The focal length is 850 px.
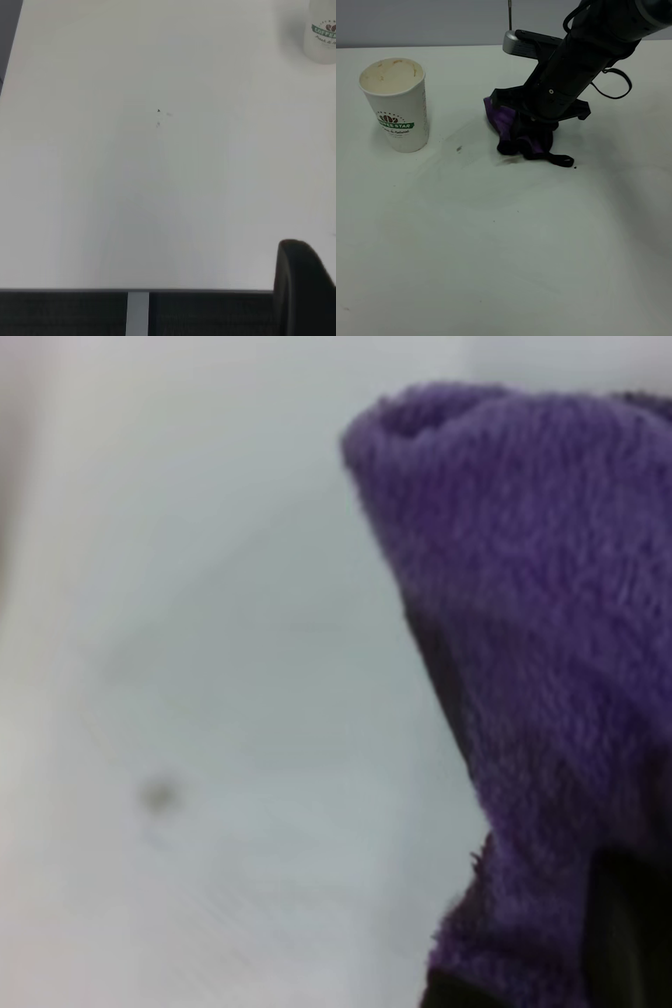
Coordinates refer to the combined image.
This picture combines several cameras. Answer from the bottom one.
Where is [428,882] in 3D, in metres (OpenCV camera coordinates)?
(0.015, 0.034, 0.136)

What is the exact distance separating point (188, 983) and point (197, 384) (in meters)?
0.106

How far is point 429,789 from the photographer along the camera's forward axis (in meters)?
0.135

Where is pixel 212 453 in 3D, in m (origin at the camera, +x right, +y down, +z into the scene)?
(-0.021, -0.038, 0.148)

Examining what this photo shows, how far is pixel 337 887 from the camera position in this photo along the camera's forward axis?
0.142 metres

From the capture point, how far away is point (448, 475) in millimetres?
114

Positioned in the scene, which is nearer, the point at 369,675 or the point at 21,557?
the point at 369,675

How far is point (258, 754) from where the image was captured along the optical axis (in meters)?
0.146

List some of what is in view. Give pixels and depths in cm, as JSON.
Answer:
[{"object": "rag", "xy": [600, 657], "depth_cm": 11.0}]

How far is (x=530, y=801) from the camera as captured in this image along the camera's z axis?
0.117 metres

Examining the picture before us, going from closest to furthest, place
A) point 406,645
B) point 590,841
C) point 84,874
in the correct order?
1. point 590,841
2. point 406,645
3. point 84,874

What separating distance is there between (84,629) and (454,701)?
0.074m

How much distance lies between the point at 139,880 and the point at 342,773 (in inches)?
1.81

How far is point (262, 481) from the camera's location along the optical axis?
0.472 ft

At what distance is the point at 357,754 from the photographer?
0.139 metres

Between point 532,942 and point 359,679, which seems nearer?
point 532,942

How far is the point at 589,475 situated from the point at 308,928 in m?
0.085

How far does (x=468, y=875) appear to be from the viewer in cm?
13.3
